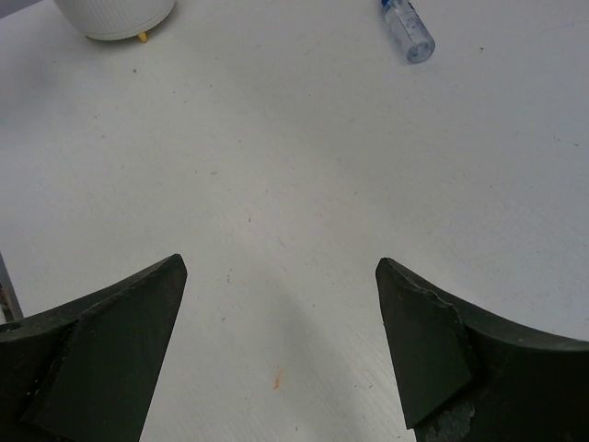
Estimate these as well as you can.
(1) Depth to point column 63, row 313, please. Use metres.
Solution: 0.087
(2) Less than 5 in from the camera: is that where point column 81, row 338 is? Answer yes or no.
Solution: Yes.
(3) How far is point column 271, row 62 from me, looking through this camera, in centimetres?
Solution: 42.4
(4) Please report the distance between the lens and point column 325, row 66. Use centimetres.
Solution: 41.2
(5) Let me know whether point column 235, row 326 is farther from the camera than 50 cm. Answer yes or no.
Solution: No.
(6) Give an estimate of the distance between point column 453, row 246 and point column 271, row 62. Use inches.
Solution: 11.5
